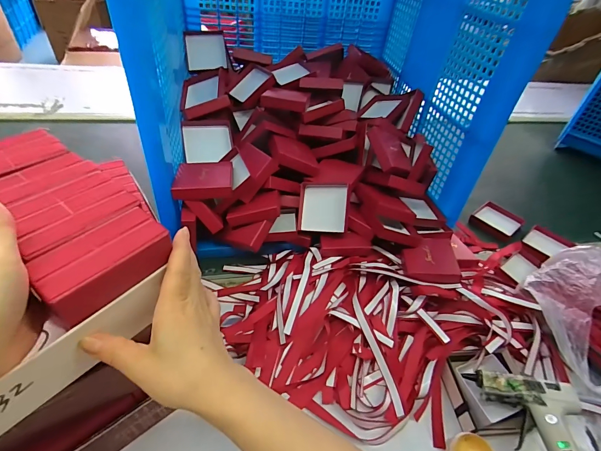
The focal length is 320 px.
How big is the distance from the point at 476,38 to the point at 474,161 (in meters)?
0.199

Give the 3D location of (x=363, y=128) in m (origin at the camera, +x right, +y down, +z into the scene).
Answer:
(0.129, -0.201, 0.670)

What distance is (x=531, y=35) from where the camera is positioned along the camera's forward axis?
0.441 m

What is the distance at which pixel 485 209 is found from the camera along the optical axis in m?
0.791

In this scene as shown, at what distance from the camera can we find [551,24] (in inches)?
16.53

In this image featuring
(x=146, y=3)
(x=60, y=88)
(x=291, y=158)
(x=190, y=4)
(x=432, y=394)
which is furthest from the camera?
(x=60, y=88)

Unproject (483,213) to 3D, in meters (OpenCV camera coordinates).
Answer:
(0.445, -0.030, 0.789)

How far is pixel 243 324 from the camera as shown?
489 mm

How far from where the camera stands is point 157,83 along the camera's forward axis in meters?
0.435

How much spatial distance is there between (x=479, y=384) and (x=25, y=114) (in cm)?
126.2

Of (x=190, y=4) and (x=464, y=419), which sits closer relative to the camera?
(x=464, y=419)

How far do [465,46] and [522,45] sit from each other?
0.125 meters

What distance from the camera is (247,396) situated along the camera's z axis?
23.4 centimetres

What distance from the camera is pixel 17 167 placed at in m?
0.295

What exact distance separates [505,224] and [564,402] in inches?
16.81

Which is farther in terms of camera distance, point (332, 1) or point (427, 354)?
point (332, 1)

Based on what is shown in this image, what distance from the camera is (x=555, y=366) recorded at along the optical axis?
0.501m

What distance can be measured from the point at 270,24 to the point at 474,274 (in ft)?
2.412

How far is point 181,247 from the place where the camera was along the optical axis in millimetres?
275

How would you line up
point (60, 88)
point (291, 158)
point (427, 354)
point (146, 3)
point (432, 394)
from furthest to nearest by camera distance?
1. point (60, 88)
2. point (291, 158)
3. point (427, 354)
4. point (432, 394)
5. point (146, 3)

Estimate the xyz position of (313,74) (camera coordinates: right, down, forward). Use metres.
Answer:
(0.030, -0.335, 0.720)

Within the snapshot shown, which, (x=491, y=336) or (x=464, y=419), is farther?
(x=491, y=336)

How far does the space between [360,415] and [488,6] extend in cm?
64.1
